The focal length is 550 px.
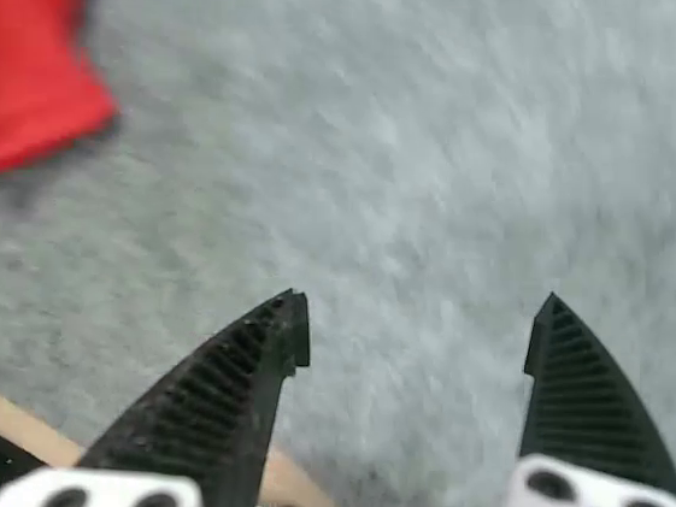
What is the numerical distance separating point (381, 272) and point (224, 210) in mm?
68

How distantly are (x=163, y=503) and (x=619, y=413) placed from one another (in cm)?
7.0

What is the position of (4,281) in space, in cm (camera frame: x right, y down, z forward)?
(-13.5, 1.1, 22.4)

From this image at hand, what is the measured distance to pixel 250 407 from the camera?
0.319 feet

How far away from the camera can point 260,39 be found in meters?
0.20

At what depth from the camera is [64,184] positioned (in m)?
0.21

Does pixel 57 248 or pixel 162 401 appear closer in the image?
pixel 162 401

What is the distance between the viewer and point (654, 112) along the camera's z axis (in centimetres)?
20.2

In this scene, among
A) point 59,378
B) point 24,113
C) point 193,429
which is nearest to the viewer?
point 193,429

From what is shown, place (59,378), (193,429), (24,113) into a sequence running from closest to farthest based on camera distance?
(193,429)
(24,113)
(59,378)

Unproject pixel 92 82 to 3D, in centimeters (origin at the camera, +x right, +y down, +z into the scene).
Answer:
(-8.9, -6.2, 19.8)

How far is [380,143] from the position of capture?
0.21 m

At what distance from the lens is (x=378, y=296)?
0.23 meters

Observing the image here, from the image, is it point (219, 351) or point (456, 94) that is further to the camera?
point (456, 94)

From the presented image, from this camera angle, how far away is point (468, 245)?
219 mm

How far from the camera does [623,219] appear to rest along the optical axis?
21.6 cm

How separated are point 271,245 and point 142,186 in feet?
0.18

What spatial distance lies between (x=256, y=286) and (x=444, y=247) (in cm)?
7.8

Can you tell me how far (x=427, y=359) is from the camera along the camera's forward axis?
23.6 cm

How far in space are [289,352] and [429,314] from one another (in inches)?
4.64

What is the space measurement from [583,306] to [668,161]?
0.214 ft

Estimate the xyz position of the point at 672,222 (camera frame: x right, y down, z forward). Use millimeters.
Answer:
(133, -12, 216)
